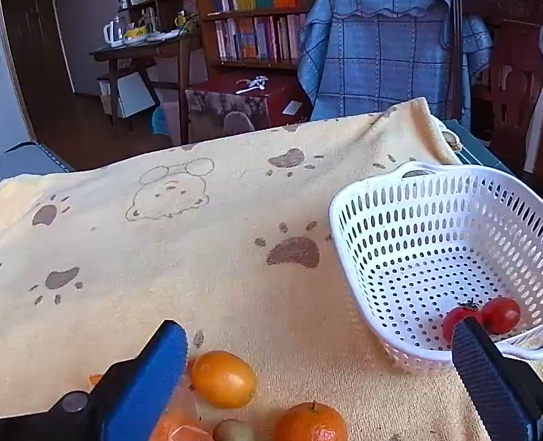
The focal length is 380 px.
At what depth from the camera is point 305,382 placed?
0.23 m

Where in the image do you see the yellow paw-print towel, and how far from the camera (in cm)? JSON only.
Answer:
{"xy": [175, 257], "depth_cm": 34.6}

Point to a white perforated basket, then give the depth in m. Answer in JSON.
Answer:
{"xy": [538, 239], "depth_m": 0.234}

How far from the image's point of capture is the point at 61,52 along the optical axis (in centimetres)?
431.8

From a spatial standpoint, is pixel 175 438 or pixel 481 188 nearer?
pixel 175 438

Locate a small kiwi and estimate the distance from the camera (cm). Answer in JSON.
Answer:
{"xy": [235, 438], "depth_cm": 19.1}

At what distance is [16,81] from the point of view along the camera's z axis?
2725 millimetres

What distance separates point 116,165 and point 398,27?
0.92m

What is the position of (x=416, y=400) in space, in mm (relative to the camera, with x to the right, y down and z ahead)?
(90, 116, 210)

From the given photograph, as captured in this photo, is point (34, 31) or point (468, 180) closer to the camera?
point (468, 180)

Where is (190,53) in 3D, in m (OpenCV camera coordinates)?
(-0.465, -0.902, 1.897)

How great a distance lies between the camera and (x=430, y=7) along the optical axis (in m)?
0.87

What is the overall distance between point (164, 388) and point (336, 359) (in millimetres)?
175

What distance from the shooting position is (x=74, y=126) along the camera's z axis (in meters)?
3.35

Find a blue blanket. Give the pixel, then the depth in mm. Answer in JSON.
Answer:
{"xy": [384, 48], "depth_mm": 1058}

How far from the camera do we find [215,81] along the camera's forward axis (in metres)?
1.69

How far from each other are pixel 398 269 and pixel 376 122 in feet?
0.83

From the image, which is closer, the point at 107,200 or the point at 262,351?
the point at 262,351

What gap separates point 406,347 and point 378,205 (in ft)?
0.48

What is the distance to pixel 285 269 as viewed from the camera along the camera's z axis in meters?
0.31

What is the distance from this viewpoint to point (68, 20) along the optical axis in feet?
12.62
